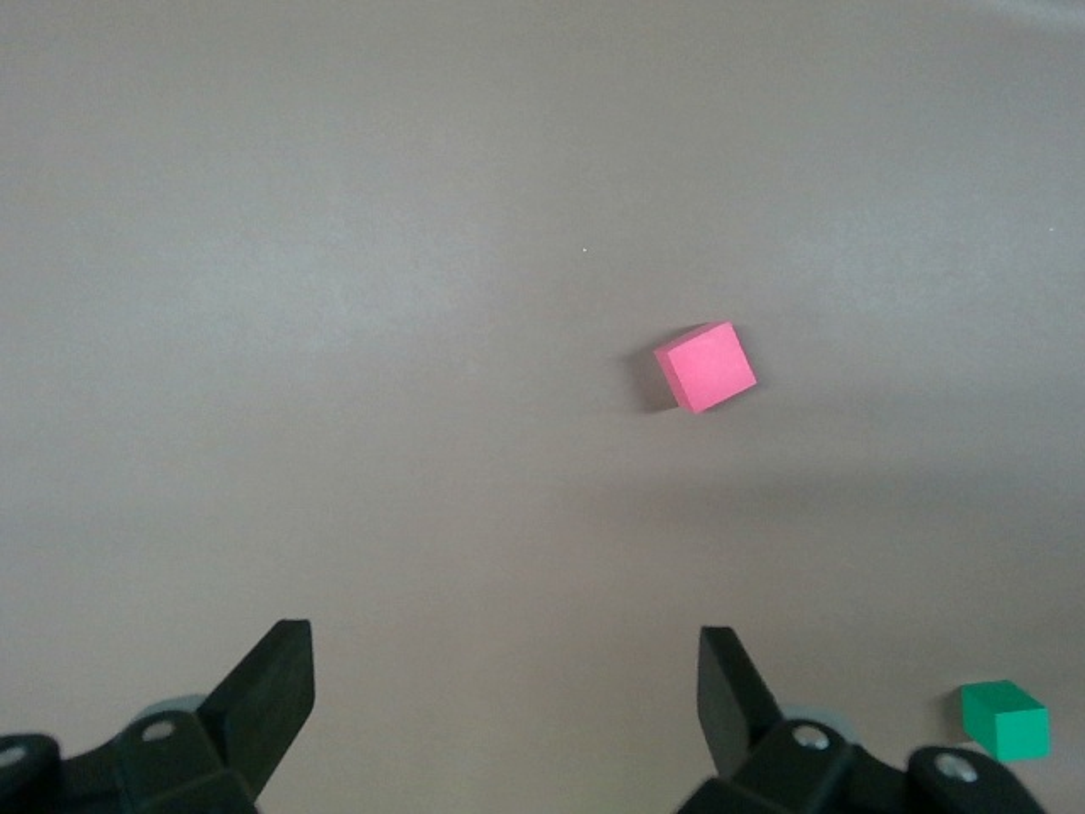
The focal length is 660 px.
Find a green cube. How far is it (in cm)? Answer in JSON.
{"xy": [1007, 724], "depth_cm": 60.9}
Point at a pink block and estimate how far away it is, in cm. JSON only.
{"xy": [706, 368], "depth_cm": 55.6}
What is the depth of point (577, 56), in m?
0.579
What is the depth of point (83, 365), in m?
0.607
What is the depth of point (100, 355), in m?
0.606
